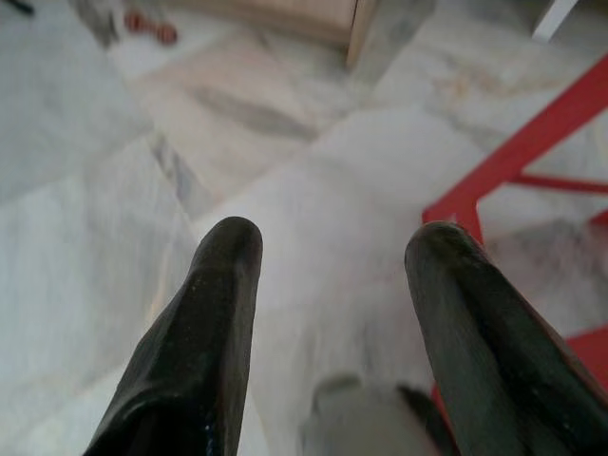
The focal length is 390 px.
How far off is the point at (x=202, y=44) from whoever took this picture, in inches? 31.1 inches.
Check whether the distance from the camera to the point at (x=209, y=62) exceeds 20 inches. Yes.
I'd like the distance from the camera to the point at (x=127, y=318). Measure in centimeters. 54.0 centimeters.
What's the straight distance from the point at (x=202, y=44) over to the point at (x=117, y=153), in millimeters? 307 millimeters.
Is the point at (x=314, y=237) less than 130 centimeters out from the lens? Yes.
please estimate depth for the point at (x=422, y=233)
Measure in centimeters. 9.8 centimeters.
